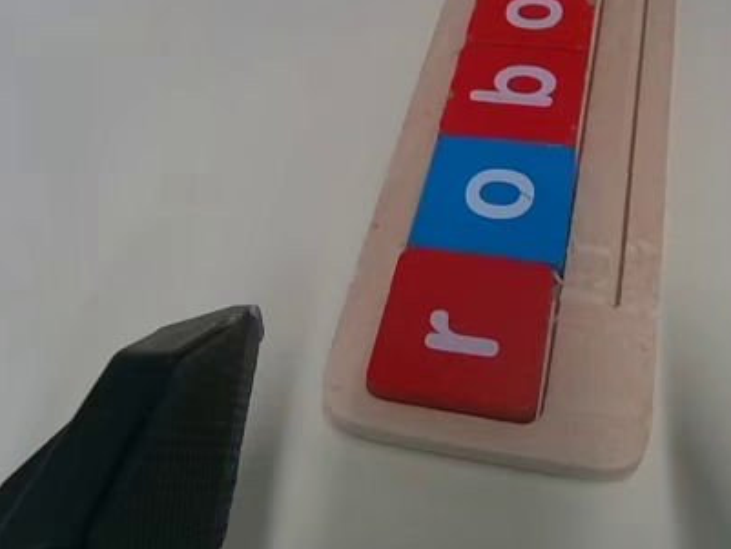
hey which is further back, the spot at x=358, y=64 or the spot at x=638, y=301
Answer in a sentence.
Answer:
It would be the spot at x=358, y=64.
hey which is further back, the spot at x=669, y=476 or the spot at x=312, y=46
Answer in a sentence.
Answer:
It would be the spot at x=312, y=46.
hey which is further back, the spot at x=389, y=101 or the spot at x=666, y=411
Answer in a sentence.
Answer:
It would be the spot at x=389, y=101.
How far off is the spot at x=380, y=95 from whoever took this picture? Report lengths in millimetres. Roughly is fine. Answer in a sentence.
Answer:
The spot at x=380, y=95 sits about 187 millimeters away.
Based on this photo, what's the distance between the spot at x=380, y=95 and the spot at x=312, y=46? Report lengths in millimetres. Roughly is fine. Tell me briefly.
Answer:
approx 29 millimeters
